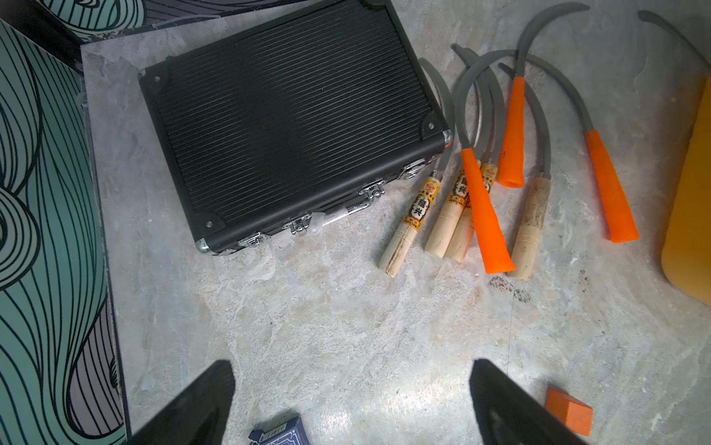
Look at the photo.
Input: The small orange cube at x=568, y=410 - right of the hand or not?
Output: yes
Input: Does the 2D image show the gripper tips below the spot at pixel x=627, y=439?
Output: no
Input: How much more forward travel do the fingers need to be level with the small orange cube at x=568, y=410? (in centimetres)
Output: 10.0 centimetres
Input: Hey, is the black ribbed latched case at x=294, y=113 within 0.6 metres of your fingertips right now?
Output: yes
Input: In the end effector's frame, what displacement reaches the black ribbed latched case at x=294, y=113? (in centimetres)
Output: 6.1 centimetres left / 6.8 centimetres up / 23.2 centimetres forward
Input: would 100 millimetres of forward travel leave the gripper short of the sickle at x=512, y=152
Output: yes
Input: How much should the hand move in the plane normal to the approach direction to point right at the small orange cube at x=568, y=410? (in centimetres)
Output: 24.5 centimetres right / 21.0 centimetres down
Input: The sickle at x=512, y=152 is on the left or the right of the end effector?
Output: right
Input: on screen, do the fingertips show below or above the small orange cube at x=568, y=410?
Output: above
